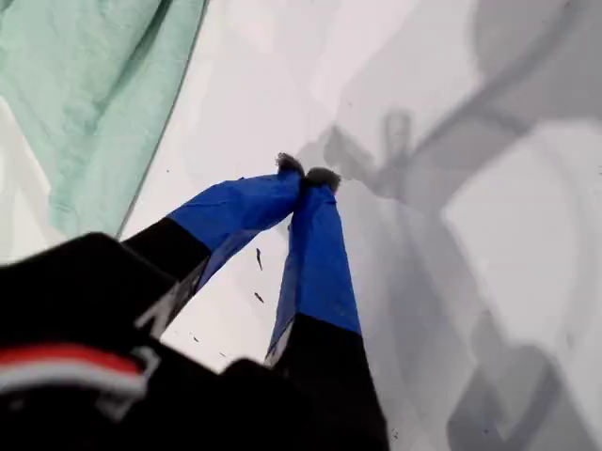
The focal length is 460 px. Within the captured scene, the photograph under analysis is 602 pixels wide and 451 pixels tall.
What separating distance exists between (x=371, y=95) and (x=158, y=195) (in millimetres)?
128

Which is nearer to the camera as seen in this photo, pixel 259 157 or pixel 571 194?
pixel 571 194

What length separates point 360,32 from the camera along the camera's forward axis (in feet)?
0.466

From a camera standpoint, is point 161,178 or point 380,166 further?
point 161,178

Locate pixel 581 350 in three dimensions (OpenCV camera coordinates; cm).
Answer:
(7.3, 3.2, 12.0)

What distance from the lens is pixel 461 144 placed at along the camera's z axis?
12.9 cm

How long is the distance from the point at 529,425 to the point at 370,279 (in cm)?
6.1

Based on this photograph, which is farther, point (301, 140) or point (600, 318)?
point (301, 140)

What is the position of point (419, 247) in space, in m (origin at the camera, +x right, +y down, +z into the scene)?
(0.038, 0.007, 0.143)

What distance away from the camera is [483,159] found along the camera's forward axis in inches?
4.96

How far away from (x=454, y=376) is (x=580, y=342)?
38 mm

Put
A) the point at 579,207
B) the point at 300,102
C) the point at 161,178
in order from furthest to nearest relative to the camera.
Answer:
the point at 161,178, the point at 300,102, the point at 579,207

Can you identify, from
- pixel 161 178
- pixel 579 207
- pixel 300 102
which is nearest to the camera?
pixel 579 207

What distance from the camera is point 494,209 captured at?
0.127 m

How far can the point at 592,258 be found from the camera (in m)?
0.114

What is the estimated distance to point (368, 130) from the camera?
146mm

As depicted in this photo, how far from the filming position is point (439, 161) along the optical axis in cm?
13.4

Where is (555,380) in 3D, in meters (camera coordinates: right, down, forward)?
(0.069, 0.042, 0.125)

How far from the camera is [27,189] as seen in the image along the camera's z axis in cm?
34.3

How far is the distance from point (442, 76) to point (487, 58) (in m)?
0.012

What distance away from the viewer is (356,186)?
0.153m

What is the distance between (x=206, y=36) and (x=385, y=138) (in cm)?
9.1

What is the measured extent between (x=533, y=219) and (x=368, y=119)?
2.21 inches
